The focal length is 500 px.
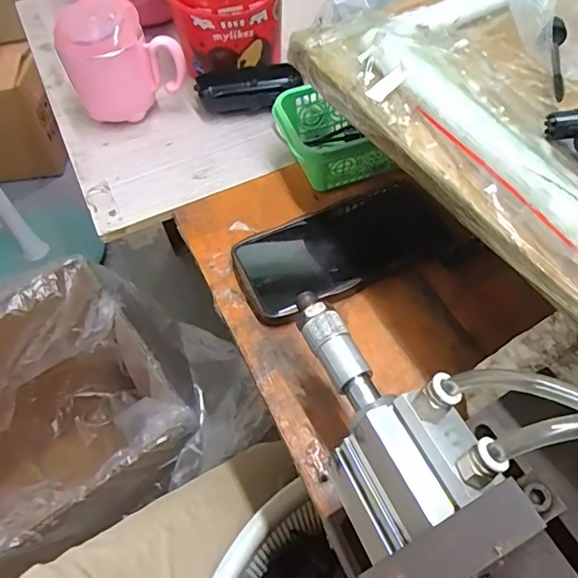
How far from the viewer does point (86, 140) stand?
494 millimetres

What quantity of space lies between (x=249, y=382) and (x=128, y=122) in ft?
1.100

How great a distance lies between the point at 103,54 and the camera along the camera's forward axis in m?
0.437

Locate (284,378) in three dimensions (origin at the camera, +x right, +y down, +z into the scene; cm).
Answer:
(-0.2, 6.0, 34.3)

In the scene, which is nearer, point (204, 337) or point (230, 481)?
point (230, 481)

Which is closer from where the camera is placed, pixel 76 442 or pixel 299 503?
pixel 299 503

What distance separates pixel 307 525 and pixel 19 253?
3.868ft

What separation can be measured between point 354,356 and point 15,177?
1524mm

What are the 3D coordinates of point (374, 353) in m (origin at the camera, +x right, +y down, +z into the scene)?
(0.059, 0.044, 0.349)

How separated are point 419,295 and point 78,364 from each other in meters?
0.705

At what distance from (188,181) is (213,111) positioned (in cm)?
9.9

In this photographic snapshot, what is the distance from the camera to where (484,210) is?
23.8 centimetres

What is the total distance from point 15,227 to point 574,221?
4.430 feet

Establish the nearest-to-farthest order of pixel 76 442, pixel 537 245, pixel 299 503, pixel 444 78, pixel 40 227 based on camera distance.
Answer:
pixel 537 245 < pixel 444 78 < pixel 299 503 < pixel 76 442 < pixel 40 227

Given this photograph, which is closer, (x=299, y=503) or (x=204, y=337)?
(x=299, y=503)

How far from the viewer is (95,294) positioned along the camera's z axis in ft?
2.271

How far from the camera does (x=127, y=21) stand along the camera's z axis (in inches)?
17.20

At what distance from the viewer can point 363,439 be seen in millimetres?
232

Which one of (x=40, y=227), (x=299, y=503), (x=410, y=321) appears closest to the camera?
(x=410, y=321)

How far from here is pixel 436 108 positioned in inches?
10.65

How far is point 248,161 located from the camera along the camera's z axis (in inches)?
18.38

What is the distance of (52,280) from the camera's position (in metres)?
0.702

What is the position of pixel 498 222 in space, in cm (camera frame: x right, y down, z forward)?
(10.0, -3.2, 23.3)
